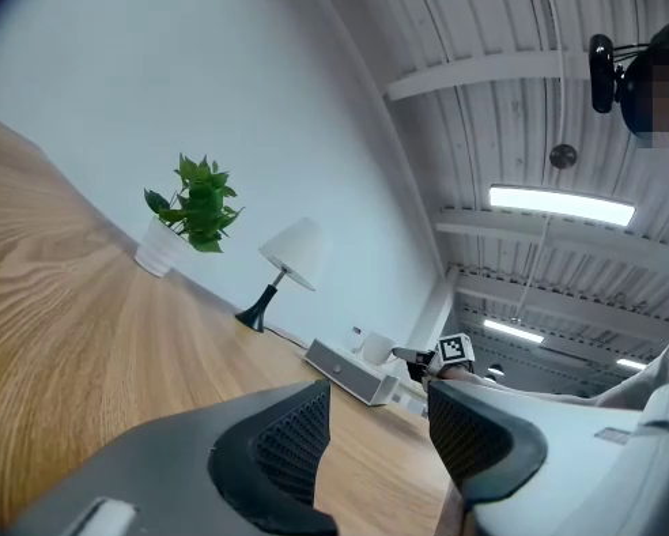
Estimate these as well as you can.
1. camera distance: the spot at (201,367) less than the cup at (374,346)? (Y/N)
Y.
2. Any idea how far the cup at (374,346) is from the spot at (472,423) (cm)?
About 48.6 cm.
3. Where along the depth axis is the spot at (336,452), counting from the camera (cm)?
About 18.4 cm.
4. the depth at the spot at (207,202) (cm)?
About 41.9 cm.
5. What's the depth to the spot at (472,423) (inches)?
About 2.4 in.
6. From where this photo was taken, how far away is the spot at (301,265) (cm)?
About 58.8 cm.
